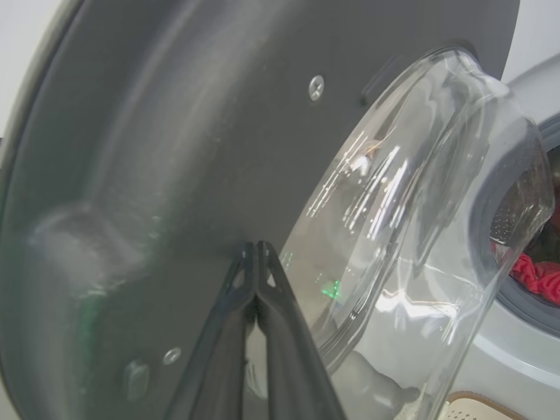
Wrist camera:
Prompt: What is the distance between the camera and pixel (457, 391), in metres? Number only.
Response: 0.52

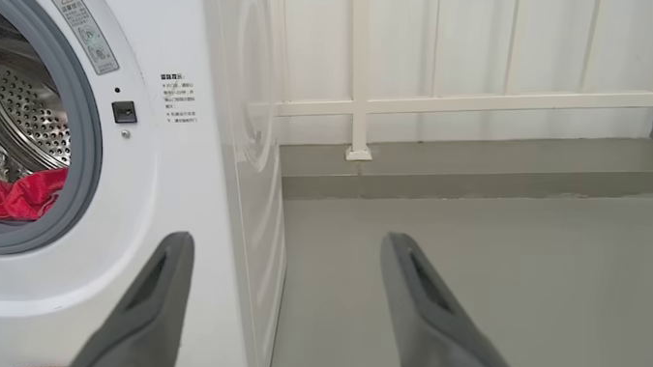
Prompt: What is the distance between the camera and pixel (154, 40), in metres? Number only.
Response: 0.40

